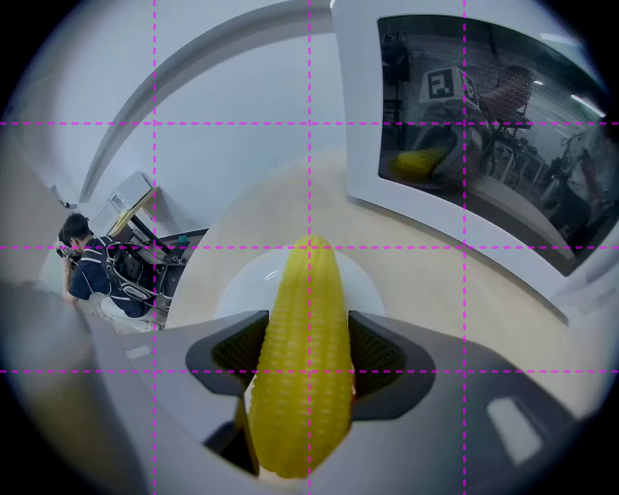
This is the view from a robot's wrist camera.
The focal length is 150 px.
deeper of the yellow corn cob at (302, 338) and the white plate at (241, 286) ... the white plate
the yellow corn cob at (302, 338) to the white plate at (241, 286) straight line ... 9.7 centimeters
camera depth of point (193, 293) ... 16.1 centimeters
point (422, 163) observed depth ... 11.3 centimeters
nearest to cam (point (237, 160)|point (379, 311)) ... point (379, 311)
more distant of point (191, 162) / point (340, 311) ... point (191, 162)
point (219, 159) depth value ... 90.6 centimeters
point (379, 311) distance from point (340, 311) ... 4.7 centimeters
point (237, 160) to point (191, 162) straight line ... 42.3 centimeters
